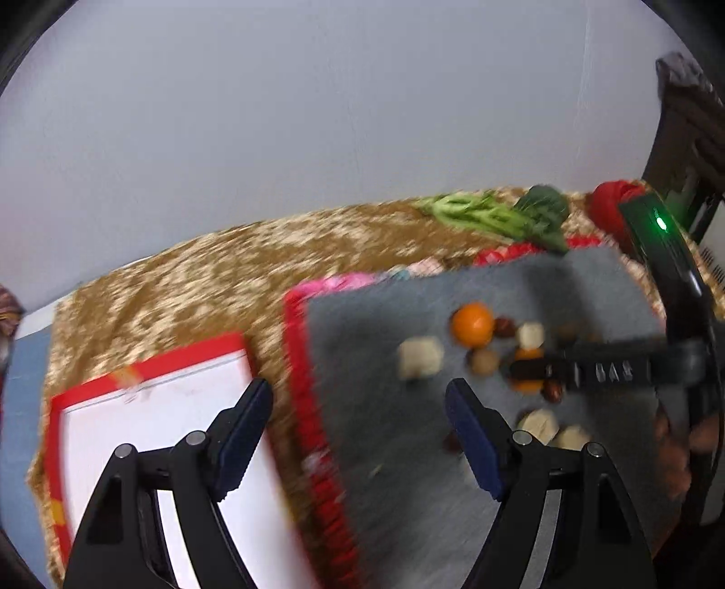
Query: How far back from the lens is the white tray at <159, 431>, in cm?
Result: 17.1 cm
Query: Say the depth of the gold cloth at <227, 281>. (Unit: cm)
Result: 25.3 cm
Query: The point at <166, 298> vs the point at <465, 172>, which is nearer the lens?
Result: the point at <166, 298>
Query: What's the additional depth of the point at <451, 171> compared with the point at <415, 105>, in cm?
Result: 7.9 cm
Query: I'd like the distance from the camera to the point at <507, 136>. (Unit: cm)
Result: 28.2 cm
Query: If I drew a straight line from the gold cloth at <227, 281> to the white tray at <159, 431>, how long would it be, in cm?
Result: 15.6 cm
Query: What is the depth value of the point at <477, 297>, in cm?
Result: 25.1 cm
